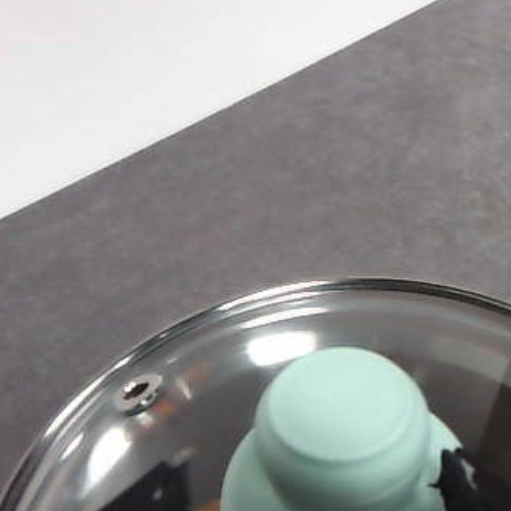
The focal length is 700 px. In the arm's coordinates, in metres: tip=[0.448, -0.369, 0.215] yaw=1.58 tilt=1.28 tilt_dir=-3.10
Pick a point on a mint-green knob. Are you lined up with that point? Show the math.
Mint-green knob: pixel (337, 462)
Spot straight below the gripper: (323, 474)
Offset right in the picture ≈ 0.003 m
Offset up in the picture ≈ -0.004 m
Picture right, in the arm's axes = (cos(yaw), sin(yaw)) = (cos(1.58), sin(1.58)) = (-0.009, 1.000)
Picture up, in the arm's axes = (-sin(yaw), cos(yaw)) = (-1.000, -0.009)
Move = offset right × picture right + offset up × picture up = 0.003 × (-0.009, 1.000) + (-0.004) × (-1.000, -0.009) = (0.004, 0.003) m
New position = tip + move = (0.448, -0.369) + (0.004, 0.003) = (0.452, -0.366) m
Length of the move = √(0.004² + 0.003²) = 0.005 m
Lined up (within 0.02 m)? 0.005 < 0.02, so yes
